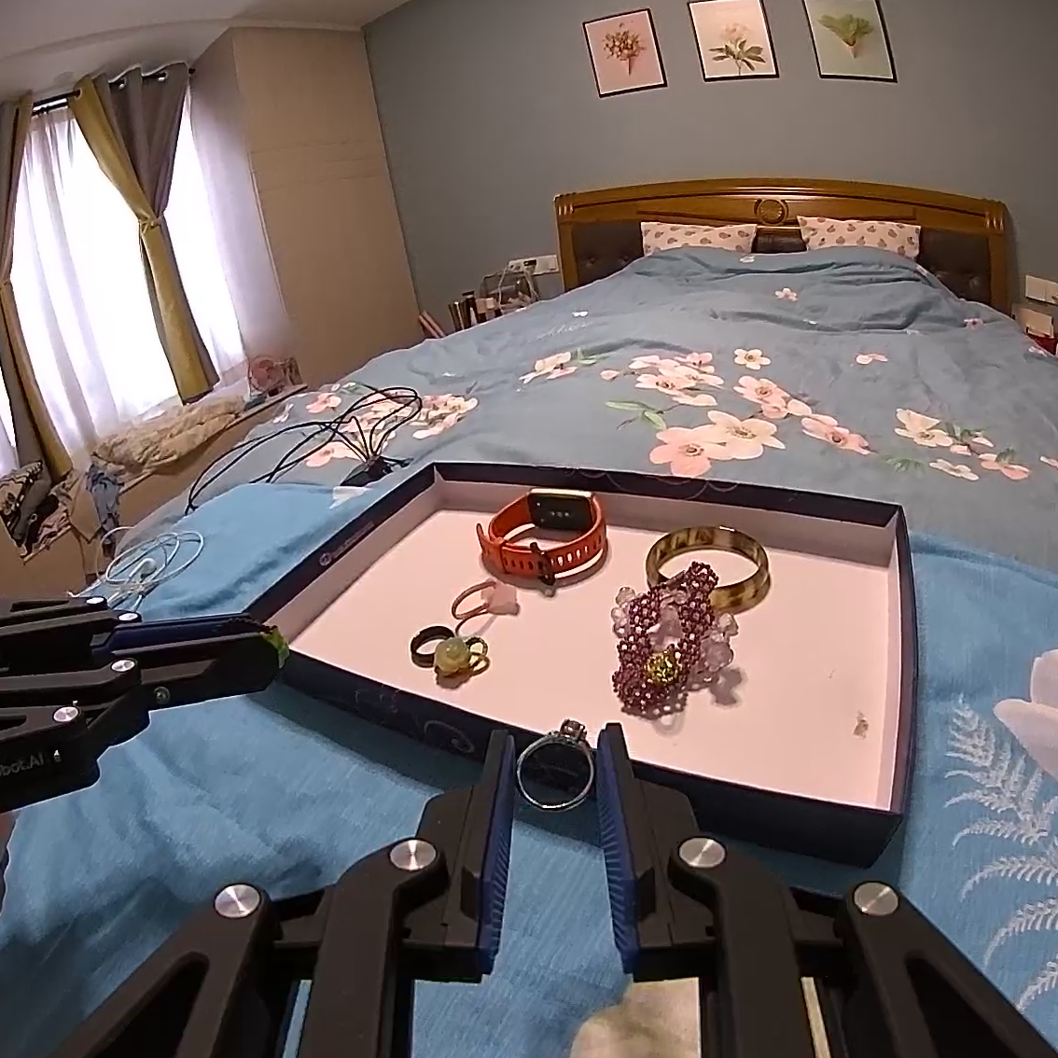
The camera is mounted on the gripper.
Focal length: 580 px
Is the orange watch more than 10 cm wide, edge to edge? (Y/N)
N.
